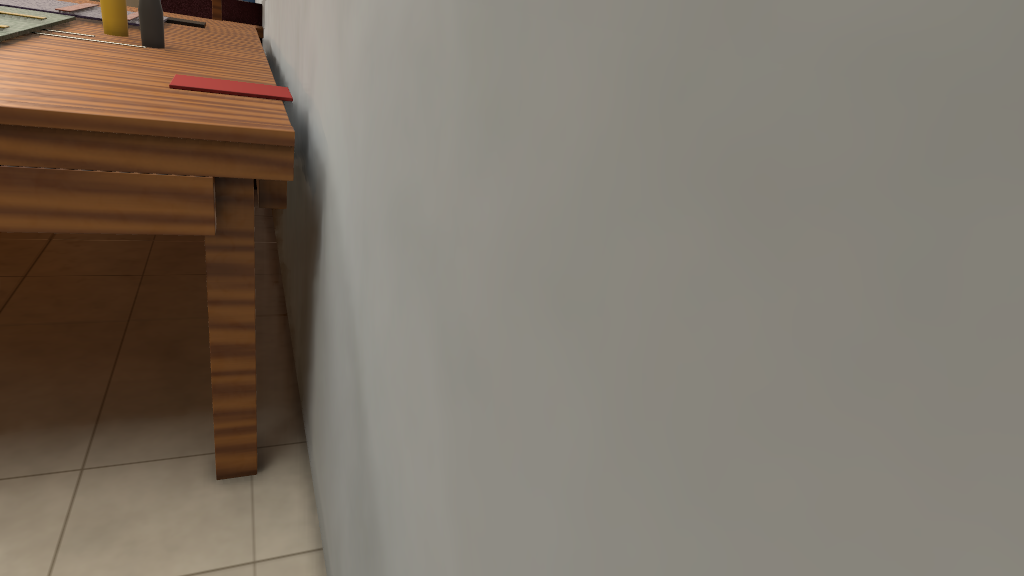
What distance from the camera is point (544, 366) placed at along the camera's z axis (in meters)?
0.28

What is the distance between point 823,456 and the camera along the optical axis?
14.5 cm

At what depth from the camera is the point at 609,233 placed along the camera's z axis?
0.23 m

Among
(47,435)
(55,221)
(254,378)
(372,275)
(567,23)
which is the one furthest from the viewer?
(47,435)

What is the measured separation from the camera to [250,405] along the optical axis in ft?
3.92

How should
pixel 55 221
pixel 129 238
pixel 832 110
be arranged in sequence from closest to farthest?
pixel 832 110 < pixel 55 221 < pixel 129 238

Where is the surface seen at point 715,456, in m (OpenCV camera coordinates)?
(0.062, 0.052, 0.179)

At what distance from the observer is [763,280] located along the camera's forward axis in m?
0.16

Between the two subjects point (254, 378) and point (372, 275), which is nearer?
point (372, 275)

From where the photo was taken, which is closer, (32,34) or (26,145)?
(26,145)

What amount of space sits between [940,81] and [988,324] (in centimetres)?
5.0

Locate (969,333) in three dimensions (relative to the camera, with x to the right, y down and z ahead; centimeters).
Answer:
(9.1, 0.9, 11.6)

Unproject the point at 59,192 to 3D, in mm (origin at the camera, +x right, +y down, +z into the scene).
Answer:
(-664, -140, 856)

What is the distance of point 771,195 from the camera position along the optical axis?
158mm

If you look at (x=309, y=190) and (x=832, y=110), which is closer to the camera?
(x=832, y=110)

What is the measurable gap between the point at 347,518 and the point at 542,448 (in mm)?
665

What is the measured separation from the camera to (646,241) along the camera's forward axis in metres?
0.21

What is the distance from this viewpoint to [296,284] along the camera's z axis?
156.7cm

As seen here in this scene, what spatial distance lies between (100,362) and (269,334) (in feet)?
1.40

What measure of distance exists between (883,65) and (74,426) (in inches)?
64.32

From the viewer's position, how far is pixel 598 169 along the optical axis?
234 mm

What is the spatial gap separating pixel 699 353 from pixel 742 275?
1.19 inches

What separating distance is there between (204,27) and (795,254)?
2761 mm
